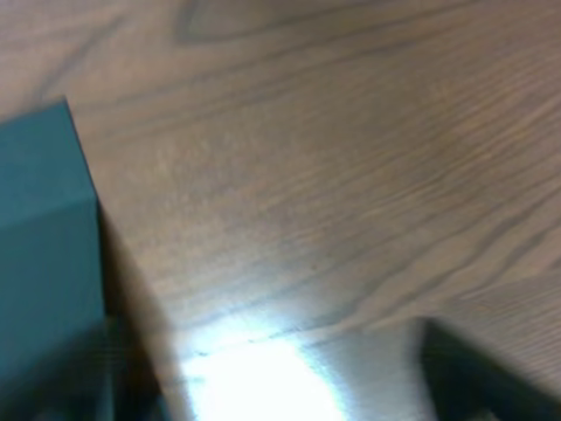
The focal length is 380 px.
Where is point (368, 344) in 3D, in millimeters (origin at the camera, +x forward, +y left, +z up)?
(294, -67, -103)

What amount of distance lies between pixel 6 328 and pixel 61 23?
0.226 m

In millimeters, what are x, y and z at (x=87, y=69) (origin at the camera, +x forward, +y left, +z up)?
(280, 148, 107)

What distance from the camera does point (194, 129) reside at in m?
0.283

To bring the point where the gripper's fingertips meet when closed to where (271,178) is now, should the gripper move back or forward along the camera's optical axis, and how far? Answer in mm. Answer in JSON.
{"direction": "forward", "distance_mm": 190}

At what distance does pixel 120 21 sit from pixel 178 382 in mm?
283

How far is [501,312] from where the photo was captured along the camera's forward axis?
11.45 inches

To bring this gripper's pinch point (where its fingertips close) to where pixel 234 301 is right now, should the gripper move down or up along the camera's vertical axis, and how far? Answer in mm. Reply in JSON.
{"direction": "down", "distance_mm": 36}

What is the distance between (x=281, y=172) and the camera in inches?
11.21

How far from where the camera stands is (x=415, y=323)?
0.292 metres

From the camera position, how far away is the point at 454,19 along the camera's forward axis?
0.275 meters

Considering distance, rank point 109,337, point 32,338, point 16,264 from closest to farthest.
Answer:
1. point 109,337
2. point 32,338
3. point 16,264

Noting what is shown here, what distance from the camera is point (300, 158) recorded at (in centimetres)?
28.4

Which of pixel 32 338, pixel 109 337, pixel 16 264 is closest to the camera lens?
pixel 109 337

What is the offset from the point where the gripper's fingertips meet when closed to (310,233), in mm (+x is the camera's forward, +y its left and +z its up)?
(193, -27, 17)

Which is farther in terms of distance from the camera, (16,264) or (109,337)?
(16,264)

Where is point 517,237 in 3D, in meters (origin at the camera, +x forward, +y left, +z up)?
(0.286, -0.174, -0.020)

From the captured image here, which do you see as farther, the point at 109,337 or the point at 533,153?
the point at 533,153

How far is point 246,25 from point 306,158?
0.353 feet

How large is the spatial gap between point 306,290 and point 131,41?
23.0cm

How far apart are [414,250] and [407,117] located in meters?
0.099

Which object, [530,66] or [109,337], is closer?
[109,337]

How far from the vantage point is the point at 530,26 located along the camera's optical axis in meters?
0.274

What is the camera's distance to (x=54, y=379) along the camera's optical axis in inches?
2.55

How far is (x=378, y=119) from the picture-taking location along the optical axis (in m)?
0.281

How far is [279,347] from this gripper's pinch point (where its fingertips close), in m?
0.213

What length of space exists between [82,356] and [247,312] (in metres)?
0.228
